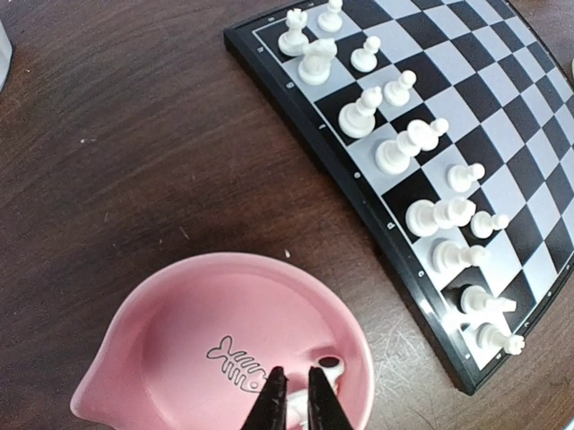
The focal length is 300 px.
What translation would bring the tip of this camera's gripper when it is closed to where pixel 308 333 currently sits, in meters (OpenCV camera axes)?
(0.006, 0.003, 0.055)

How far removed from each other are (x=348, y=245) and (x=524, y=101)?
0.608 ft

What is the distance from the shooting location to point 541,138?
0.17 m

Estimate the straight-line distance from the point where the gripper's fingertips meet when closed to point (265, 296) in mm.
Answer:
59

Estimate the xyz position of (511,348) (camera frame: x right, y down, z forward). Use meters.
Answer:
(0.118, 0.067, 0.125)

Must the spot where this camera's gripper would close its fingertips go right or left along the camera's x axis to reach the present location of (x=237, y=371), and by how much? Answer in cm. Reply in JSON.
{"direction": "left", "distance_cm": 3.1}

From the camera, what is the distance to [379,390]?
158 mm

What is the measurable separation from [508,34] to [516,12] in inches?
2.18

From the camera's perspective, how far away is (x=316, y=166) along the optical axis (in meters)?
0.17

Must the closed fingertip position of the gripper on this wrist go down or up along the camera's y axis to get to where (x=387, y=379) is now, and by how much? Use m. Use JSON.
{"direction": "down", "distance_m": 0.041}

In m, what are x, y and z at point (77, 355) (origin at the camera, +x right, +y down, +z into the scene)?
(-0.137, 0.083, 0.144)

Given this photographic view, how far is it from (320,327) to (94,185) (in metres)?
0.16

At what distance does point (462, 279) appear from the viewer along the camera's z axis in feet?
0.51

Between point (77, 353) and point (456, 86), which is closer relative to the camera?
point (77, 353)

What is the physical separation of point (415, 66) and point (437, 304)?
5.84 inches

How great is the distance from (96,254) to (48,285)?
45mm

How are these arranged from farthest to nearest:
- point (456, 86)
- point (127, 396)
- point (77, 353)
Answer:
1. point (456, 86)
2. point (77, 353)
3. point (127, 396)

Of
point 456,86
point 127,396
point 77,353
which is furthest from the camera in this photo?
point 456,86

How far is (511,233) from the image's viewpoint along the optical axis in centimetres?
16.1

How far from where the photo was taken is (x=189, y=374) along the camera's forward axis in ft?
0.46

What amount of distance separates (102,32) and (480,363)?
356 millimetres

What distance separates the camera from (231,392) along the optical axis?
0.14m

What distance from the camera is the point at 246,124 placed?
0.17 m

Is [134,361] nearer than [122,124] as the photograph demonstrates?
Yes

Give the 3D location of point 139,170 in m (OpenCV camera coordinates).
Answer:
(-0.092, -0.032, 0.162)

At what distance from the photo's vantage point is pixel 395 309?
165mm
